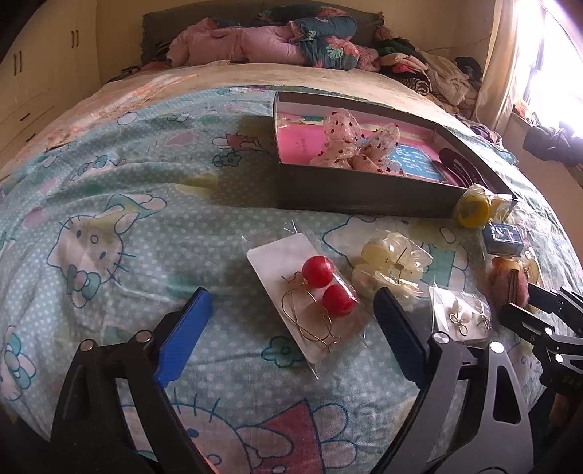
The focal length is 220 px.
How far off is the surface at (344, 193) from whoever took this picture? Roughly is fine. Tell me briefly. Roughly 15 cm.
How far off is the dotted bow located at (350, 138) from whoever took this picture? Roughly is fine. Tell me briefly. Roughly 20 cm.
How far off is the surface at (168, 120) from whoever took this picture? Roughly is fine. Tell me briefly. Roughly 25 cm.
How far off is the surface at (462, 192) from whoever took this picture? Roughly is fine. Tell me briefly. Roughly 15 cm.
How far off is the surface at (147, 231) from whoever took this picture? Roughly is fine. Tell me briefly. Roughly 13 cm.
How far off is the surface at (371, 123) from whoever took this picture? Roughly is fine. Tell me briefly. Roughly 32 cm.
